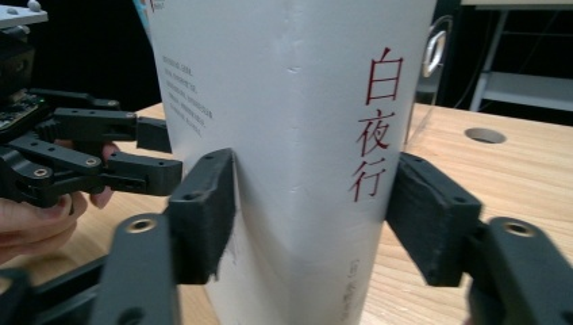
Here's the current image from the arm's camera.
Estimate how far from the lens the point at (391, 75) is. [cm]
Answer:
6.3 centimeters
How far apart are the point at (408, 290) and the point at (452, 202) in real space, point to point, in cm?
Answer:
17.4 centimeters
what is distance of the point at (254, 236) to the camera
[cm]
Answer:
9.6 centimeters
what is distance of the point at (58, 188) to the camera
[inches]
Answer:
6.0 inches
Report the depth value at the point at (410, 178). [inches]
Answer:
3.1 inches
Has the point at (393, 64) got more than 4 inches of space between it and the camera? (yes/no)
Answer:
No
